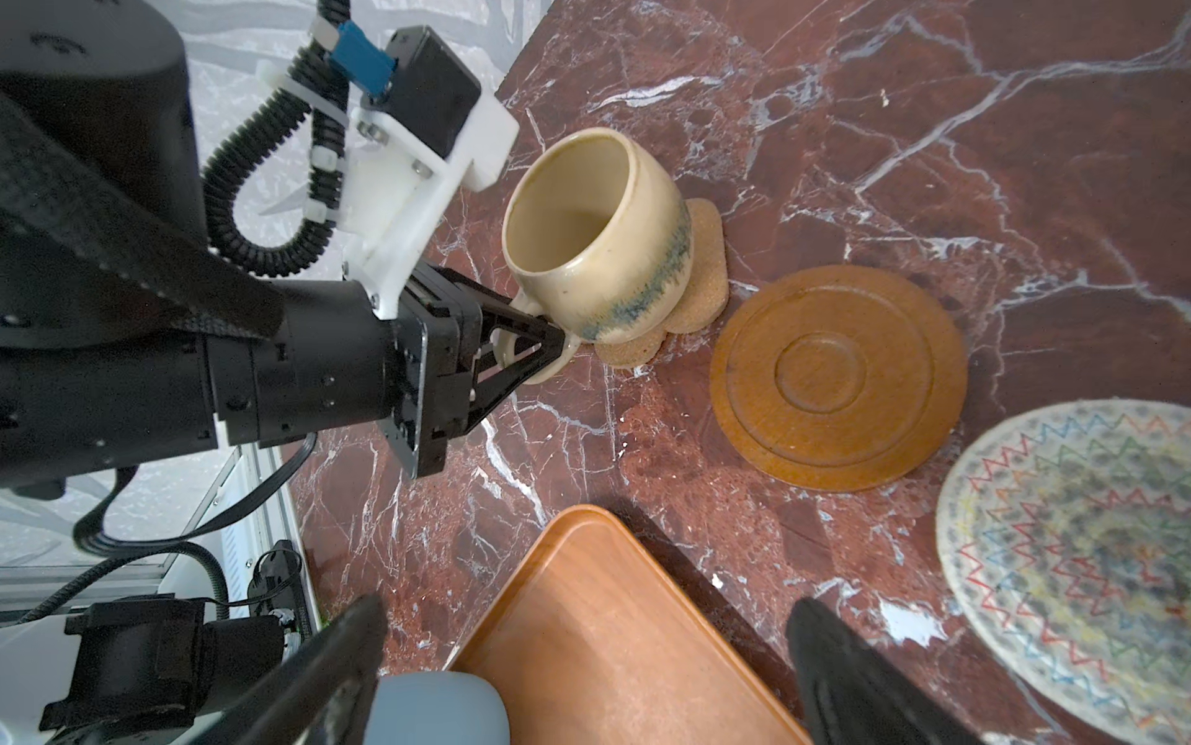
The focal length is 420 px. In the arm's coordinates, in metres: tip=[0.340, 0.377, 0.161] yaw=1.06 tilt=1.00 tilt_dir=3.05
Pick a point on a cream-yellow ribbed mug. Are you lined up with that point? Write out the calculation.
Cream-yellow ribbed mug: pixel (602, 257)
Where the gripper would land, going straight down: (736, 588)
Error right in the image ≈ -0.017 m
Error up in the image ≈ 0.133 m
Image right, in the arm's axes = (cos(yaw), sin(yaw)) = (cos(1.06), sin(1.06)) = (0.489, 0.872)
Image up, in the arm's axes = (-sin(yaw), cos(yaw)) = (-0.872, 0.489)
Move = error right · image right + error up · image up = -0.017 · (0.489, 0.872) + 0.133 · (-0.872, 0.489) = (-0.124, 0.050) m
Target = tip + move = (0.340, 0.377) + (-0.124, 0.050) = (0.216, 0.427) m
Length of the move = √((-0.124)² + 0.050²) = 0.134 m
Lined up (within 0.02 m)? 0.134 ≥ 0.02, so no
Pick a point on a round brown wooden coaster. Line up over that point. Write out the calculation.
Round brown wooden coaster: pixel (837, 361)
Where the gripper would land, going straight down: (736, 588)
Error right in the image ≈ 0.067 m
Error up in the image ≈ 0.097 m
Image right, in the arm's axes = (cos(yaw), sin(yaw)) = (cos(1.06), sin(1.06)) = (0.489, 0.872)
Image up, in the arm's axes = (-sin(yaw), cos(yaw)) = (-0.872, 0.489)
Move = error right · image right + error up · image up = 0.067 · (0.489, 0.872) + 0.097 · (-0.872, 0.489) = (-0.052, 0.106) m
Target = tip + move = (0.340, 0.377) + (-0.052, 0.106) = (0.288, 0.483) m
Length of the move = √((-0.052)² + 0.106²) = 0.118 m
Lined up to begin with (within 0.02 m)? 0.118 ≥ 0.02, so no
